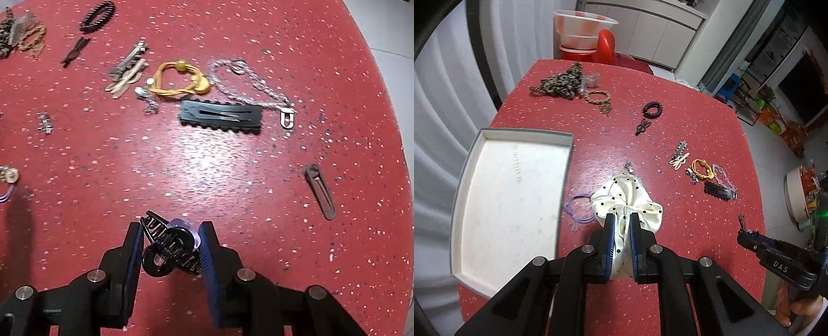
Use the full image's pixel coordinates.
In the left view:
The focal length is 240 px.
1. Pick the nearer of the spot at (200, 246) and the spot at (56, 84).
I'd say the spot at (200, 246).
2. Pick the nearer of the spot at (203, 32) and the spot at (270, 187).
I'd say the spot at (270, 187).
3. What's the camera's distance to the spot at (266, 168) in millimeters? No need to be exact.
Somewhere near 223 mm.
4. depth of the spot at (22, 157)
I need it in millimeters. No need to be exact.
Roughly 237 mm from the viewpoint.
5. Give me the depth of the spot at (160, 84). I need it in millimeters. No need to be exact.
It's 245 mm away.
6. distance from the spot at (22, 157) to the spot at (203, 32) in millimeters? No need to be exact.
roughly 276 mm
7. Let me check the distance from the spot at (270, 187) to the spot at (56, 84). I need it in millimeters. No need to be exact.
My estimate is 285 mm.
